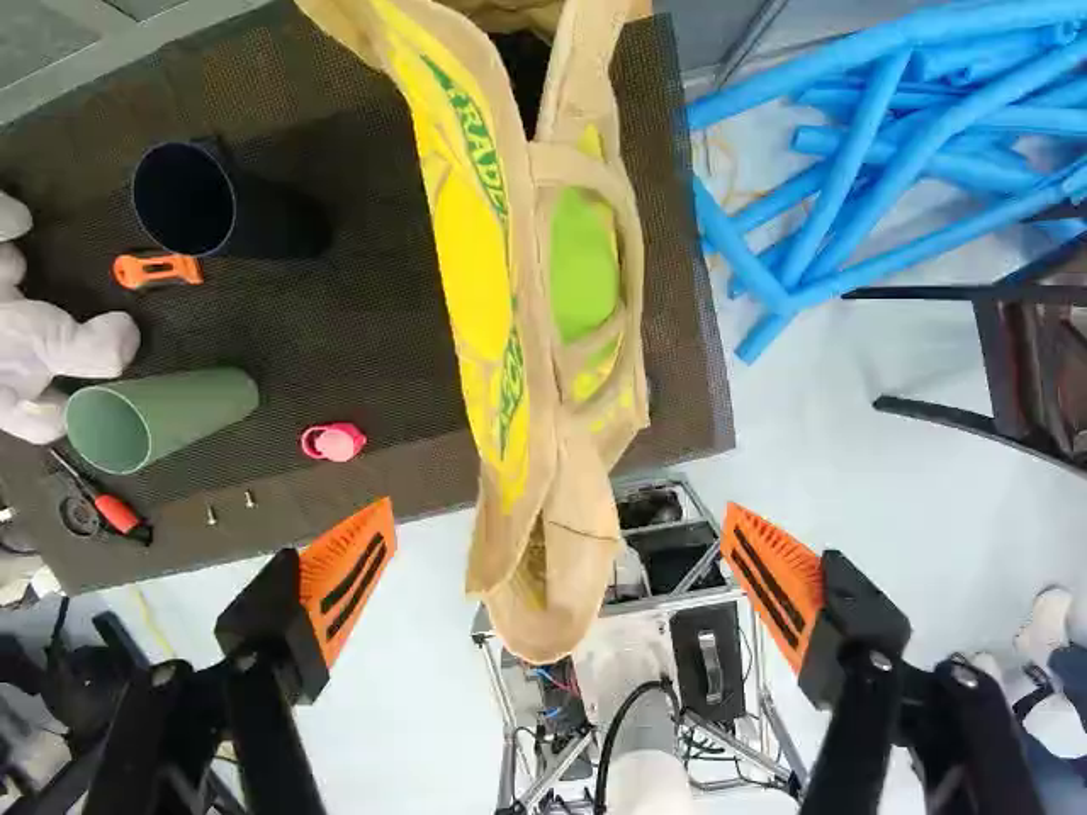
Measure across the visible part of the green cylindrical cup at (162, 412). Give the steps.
Actual size ≈ 8.3 cm
Endpoints: (156, 376), (169, 455)
Size in pixels = √((169 - 156)² + (455 - 376)²) = 80 px
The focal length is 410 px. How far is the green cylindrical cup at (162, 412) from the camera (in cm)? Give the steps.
Depth = focal length × actual size / size in pixels = 410 × 8.3 / 80 = 42.5 cm
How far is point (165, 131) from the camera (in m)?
0.446
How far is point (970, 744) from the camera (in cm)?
8.3
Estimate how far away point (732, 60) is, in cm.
81.7
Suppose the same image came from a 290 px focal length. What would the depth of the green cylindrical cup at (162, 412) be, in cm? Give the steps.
Depth = focal length × actual size / size in pixels = 290 × 8.3 / 80 = 30.1 cm
